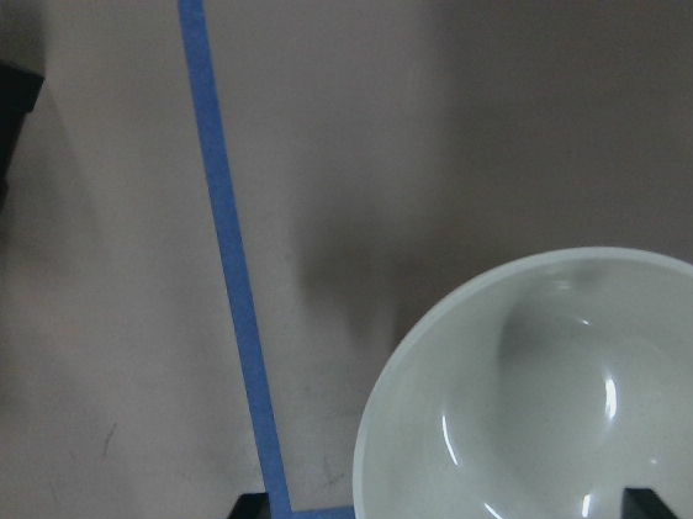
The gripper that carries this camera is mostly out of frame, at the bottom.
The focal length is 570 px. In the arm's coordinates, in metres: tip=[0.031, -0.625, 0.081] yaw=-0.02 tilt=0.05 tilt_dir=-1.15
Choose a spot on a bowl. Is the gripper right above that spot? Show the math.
Bowl: pixel (580, 375)
Going straight down, the gripper lands at: (423, 397)
Gap right in the image ~ 0.068 m
Gap up in the image ~ 0.008 m
Image right, in the arm's axes = (cos(yaw), sin(yaw)) = (cos(-0.02), sin(-0.02)) = (1.000, -0.020)
Image up, in the arm's axes = (-sin(yaw), cos(yaw)) = (0.020, 1.000)
Move = gap right * image right + gap up * image up = 0.068 * (1.000, -0.020) + 0.008 * (0.020, 1.000) = (0.068, 0.007) m
New position = tip + move = (0.031, -0.625) + (0.068, 0.007) = (0.099, -0.618) m
Length of the move = sqrt(0.068**2 + 0.007**2) = 0.068 m
Lined up (within 0.02 m)? 0.068 >= 0.02, so no
